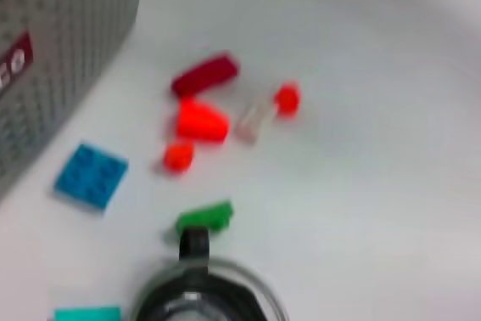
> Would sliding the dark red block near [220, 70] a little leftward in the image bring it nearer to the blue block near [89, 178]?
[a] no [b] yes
b
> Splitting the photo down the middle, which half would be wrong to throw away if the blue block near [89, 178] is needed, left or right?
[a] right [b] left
b
